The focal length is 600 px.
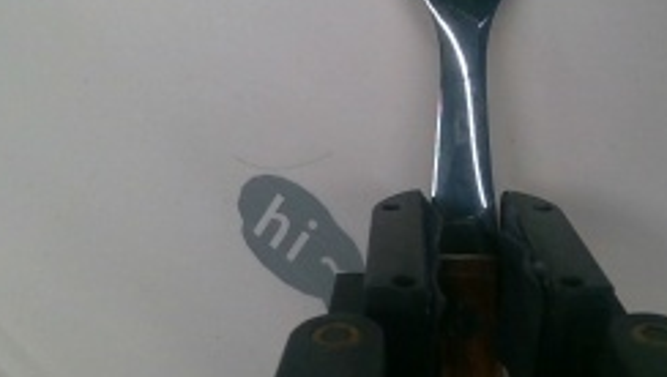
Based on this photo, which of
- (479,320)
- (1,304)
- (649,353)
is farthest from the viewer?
(1,304)

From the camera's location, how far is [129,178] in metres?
0.136

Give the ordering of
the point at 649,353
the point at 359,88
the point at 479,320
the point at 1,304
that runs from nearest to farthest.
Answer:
the point at 649,353
the point at 479,320
the point at 359,88
the point at 1,304

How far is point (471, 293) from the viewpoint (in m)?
0.090

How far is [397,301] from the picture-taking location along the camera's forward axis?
7.4 cm

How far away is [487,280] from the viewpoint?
0.090 meters

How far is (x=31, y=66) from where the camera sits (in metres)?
0.140

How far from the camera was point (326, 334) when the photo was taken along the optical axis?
0.236 ft

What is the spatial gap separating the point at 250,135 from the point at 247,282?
3.2 cm

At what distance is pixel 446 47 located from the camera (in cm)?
9.6

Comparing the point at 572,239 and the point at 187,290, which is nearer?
the point at 572,239

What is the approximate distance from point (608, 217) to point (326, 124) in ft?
0.190

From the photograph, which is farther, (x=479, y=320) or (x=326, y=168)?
(x=326, y=168)

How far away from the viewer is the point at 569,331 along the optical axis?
70 millimetres

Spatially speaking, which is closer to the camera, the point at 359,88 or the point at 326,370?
the point at 326,370

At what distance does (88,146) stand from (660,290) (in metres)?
0.123

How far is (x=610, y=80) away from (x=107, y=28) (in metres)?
0.103

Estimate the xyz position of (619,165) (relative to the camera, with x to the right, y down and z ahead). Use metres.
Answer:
(0.053, -0.004, 0.105)

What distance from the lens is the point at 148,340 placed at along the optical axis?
0.458ft

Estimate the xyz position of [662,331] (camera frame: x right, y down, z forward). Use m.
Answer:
(0.039, 0.017, 0.065)

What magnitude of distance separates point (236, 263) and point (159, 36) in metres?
0.050

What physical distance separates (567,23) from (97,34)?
0.097 meters

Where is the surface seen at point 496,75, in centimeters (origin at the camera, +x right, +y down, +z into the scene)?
(3.0, -2.1, 10.7)
